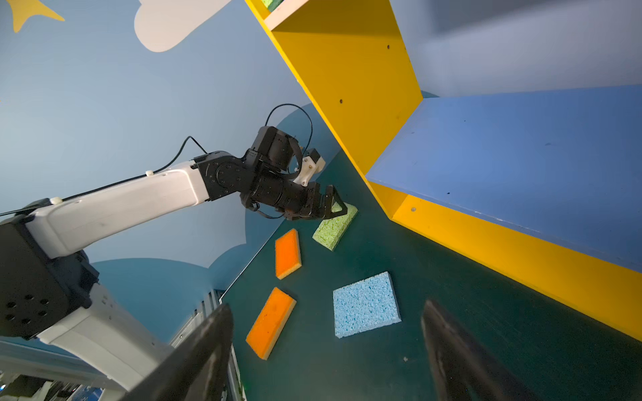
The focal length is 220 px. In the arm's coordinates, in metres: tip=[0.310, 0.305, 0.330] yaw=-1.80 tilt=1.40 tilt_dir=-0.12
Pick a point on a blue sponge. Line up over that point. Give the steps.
Blue sponge: pixel (366, 309)
Going straight down, the gripper lands: below the picture
Error right in the picture: about -0.097 m
Error up in the picture: about 0.139 m
Picture right, in the arm's axes = (cos(yaw), sin(yaw)) = (cos(-1.80), sin(-1.80)) = (-0.227, -0.974)
Picture up, in the arm's axes = (-sin(yaw), cos(yaw)) = (0.974, -0.227)
Move = error right * picture right + error up * picture up = -0.097 * (-0.227, -0.974) + 0.139 * (0.974, -0.227) = (0.157, 0.063) m
Target = tip + move = (0.310, 0.305) + (0.157, 0.063) = (0.467, 0.368) m
Length of the move = sqrt(0.157^2 + 0.063^2) = 0.169 m
Lined up before the move (within 0.02 m)? 0.169 >= 0.02, so no
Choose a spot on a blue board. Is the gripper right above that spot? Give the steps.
Blue board: pixel (531, 160)
Going straight down, the gripper lands: below the picture
Error right in the picture: about 0.185 m
Error up in the picture: about 0.177 m
Picture right, in the arm's axes = (cos(yaw), sin(yaw)) = (cos(-1.80), sin(-1.80)) = (-0.227, -0.974)
Picture up, in the arm's axes = (-sin(yaw), cos(yaw)) = (0.974, -0.227)
Move = error right * picture right + error up * picture up = 0.185 * (-0.227, -0.974) + 0.177 * (0.974, -0.227) = (0.130, -0.220) m
Target = tip + move = (0.310, 0.305) + (0.130, -0.220) = (0.440, 0.085) m
Length of the move = sqrt(0.130^2 + (-0.220)^2) = 0.256 m
Lined up (within 0.02 m)? 0.256 >= 0.02, so no
